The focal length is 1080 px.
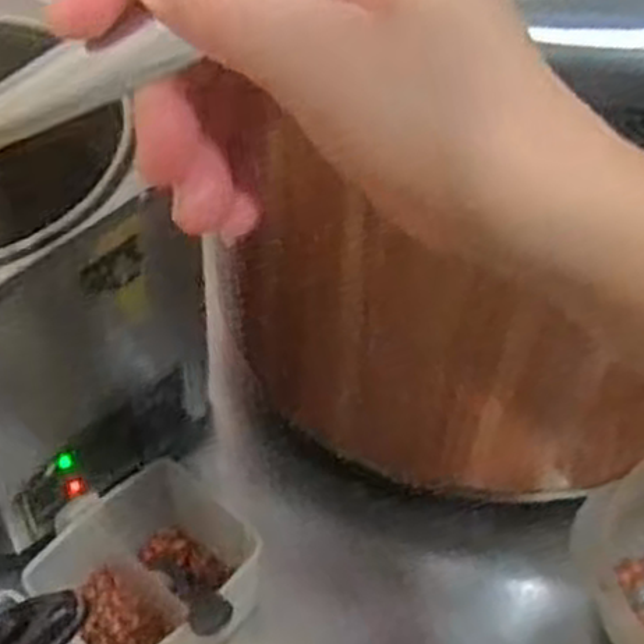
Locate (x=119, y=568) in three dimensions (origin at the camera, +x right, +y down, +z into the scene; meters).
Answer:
(-0.121, 0.147, 0.629)

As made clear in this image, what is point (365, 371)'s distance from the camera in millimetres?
632

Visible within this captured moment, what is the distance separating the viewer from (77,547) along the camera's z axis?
59.3 cm

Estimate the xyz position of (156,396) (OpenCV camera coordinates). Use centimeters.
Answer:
(-10.2, 4.6, 66.4)

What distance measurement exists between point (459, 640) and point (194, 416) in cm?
20.7

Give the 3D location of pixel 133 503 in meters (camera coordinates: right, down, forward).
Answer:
(-0.109, 0.105, 0.613)

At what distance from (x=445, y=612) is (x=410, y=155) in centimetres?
45.0

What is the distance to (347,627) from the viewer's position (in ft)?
2.14

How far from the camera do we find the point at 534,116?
0.827 ft

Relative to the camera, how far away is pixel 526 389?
0.56m

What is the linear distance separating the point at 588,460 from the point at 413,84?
44.5 cm

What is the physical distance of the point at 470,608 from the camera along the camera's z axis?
25.03 inches

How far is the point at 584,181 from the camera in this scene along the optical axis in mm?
259

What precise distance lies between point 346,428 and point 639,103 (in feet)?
0.93

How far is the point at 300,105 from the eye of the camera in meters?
0.24

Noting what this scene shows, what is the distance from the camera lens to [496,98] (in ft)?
0.81
